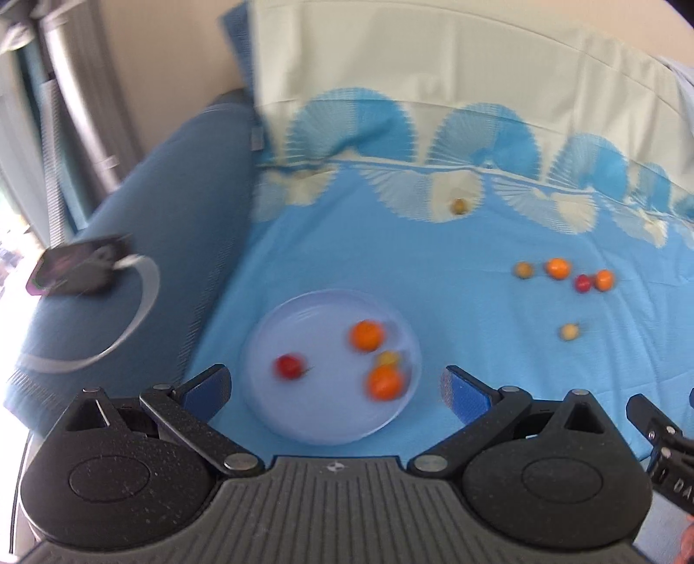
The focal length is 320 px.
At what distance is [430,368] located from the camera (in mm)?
360

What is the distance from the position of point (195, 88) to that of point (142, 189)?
1.785 feet

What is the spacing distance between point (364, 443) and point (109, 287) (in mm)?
295

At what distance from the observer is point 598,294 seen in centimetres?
40.6

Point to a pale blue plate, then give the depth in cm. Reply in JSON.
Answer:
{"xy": [304, 417], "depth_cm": 32.1}

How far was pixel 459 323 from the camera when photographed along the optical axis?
39.8 centimetres

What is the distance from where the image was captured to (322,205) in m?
0.53

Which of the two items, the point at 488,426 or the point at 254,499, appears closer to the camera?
the point at 254,499

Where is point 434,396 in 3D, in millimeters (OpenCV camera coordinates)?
(107, 118, 336)

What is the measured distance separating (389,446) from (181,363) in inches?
9.67

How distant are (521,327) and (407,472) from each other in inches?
15.79

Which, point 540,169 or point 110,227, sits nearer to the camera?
point 110,227

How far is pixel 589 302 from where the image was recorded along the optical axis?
15.74 inches

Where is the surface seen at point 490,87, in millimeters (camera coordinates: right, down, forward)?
(301, -403, 495)

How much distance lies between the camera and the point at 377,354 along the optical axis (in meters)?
0.37

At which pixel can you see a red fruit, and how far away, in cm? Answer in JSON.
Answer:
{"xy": [289, 365], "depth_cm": 34.1}

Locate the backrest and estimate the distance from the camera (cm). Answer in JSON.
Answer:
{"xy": [434, 87], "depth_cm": 50.8}

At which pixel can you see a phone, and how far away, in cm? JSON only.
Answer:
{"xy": [74, 267], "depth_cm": 25.3}

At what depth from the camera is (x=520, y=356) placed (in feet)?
1.18

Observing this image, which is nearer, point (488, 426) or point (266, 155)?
point (488, 426)

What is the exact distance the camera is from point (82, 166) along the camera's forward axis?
0.56 m
